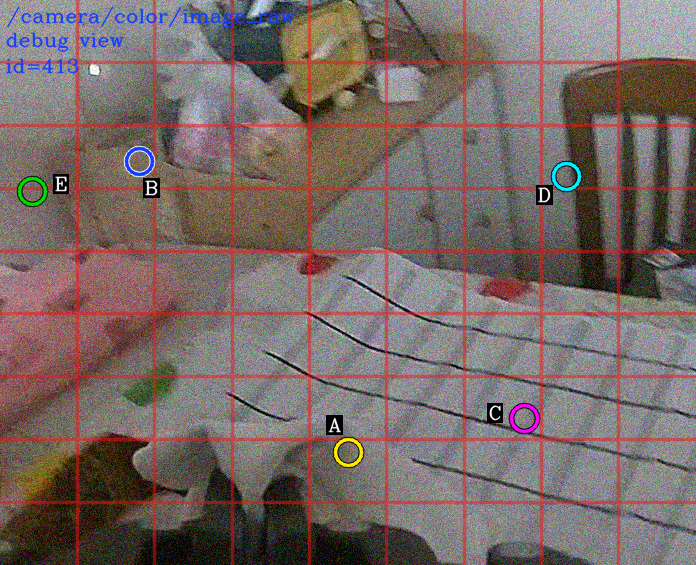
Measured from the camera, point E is 92.1cm away.
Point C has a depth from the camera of 51.5cm.
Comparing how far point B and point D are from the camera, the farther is point D.
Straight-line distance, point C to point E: 67.8cm.
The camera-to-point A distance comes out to 14.0cm.
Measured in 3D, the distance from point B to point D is 74.9cm.
